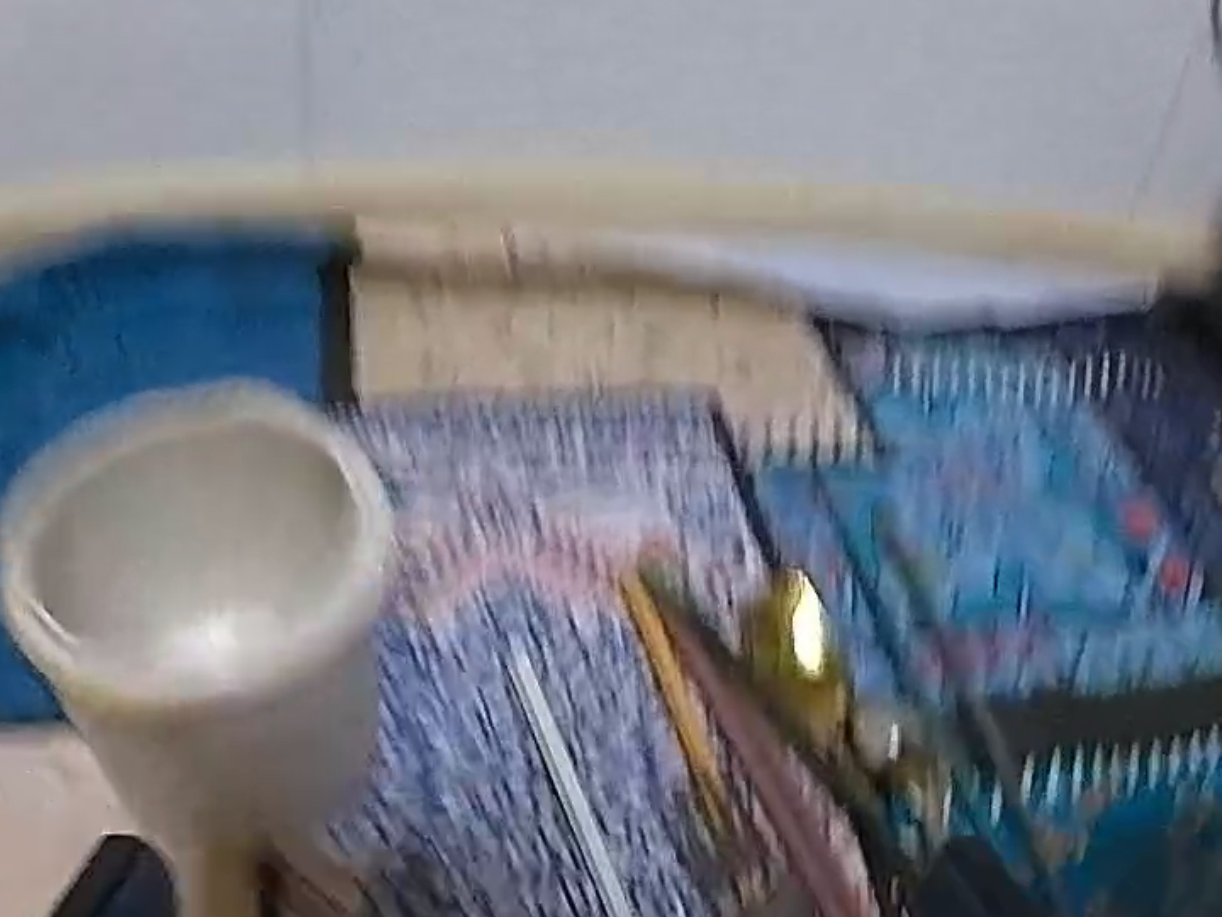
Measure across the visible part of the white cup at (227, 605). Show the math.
Physical size ≈ 11.8 cm
Edges: (99, 415), (350, 788)
Apparent size = √((350 - 99)² + (788 - 415)²) = 450 px
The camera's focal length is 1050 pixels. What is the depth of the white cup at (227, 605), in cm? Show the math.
Distance = focal length · physical size / apparent size = 1050 · 11.8 / 450 = 27.5 cm
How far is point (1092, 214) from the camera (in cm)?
50.2
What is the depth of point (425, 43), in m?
0.397
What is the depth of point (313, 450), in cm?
25.4
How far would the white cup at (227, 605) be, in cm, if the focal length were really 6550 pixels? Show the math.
Distance = focal length · physical size / apparent size = 6550 · 11.8 / 450 = 171.8 cm
